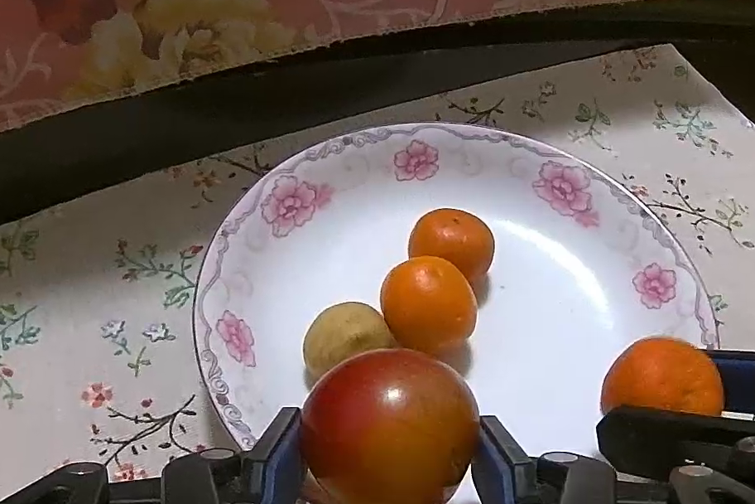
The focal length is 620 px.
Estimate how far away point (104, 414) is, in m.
0.199
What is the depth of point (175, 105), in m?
0.248
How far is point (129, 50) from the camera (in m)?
0.220
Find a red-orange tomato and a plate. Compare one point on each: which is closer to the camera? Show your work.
Red-orange tomato: at (390, 435), depth ≈ 12.8 cm
Plate: at (570, 191), depth ≈ 25.7 cm
Depths: 12.8 < 25.7
Closer: red-orange tomato
